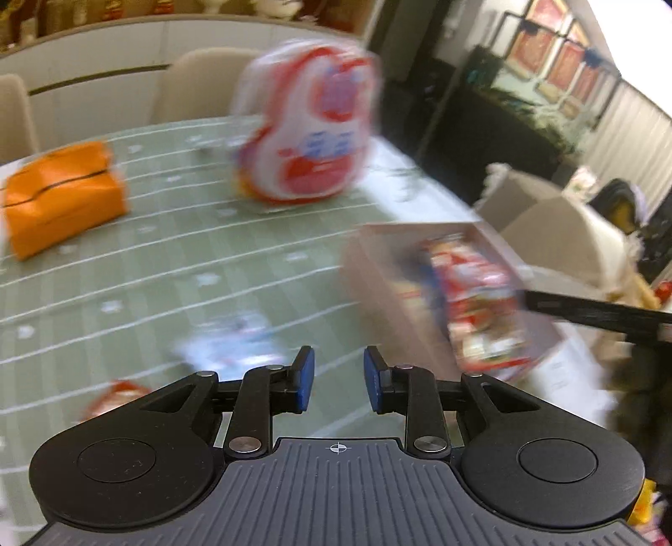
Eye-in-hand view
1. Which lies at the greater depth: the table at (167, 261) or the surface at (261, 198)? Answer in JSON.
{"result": "surface at (261, 198)"}
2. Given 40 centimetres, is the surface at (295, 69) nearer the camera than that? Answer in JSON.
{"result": true}
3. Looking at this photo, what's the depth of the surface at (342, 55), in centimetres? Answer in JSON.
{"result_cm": 27.8}
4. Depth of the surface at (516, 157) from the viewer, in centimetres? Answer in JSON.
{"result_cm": 164.9}
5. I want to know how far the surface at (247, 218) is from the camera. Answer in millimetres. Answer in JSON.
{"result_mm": 354}
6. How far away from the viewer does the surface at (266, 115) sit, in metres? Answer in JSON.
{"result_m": 0.287}
